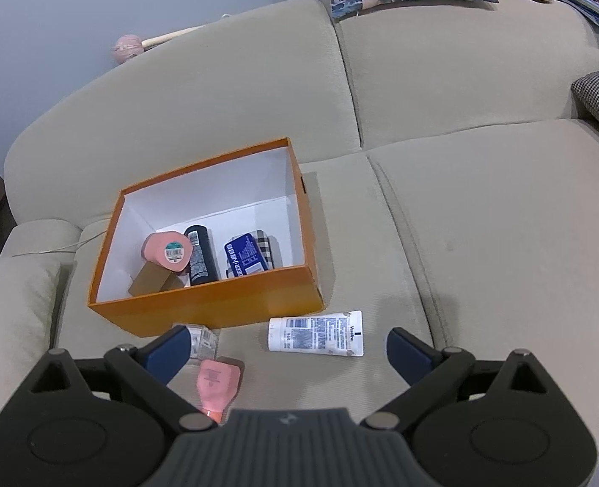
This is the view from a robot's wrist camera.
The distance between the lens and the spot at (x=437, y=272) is 40.0 cm.
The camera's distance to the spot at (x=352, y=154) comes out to 59.5 cm.
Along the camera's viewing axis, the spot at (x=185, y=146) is 58.4 cm out.
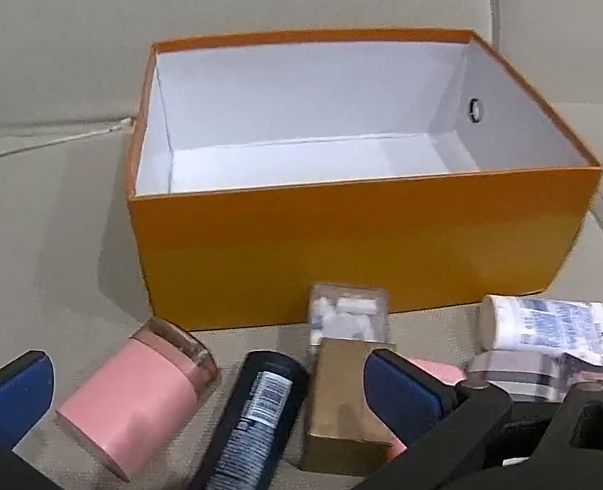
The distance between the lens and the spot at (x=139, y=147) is 31.6 cm.
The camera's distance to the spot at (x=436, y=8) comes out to 58.7 cm.
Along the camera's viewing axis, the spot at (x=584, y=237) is 45.0 cm out.
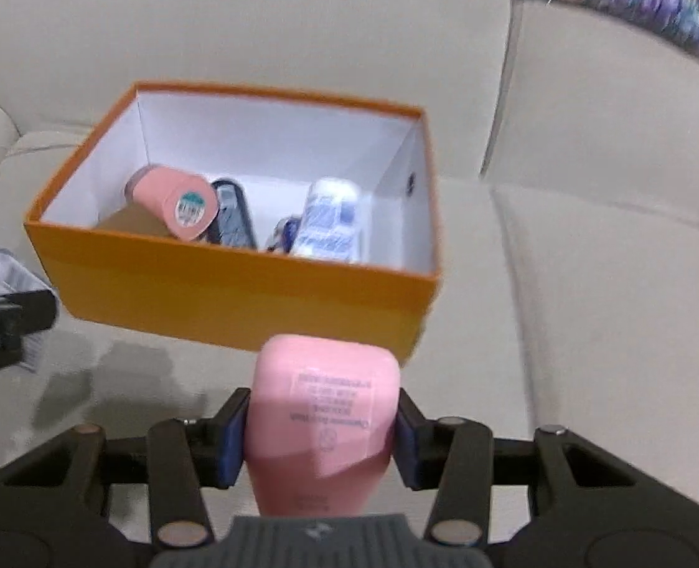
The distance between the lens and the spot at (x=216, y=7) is 50.7 cm.
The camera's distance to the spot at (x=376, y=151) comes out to 43.6 cm.
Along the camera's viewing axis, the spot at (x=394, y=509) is 30.5 cm out.
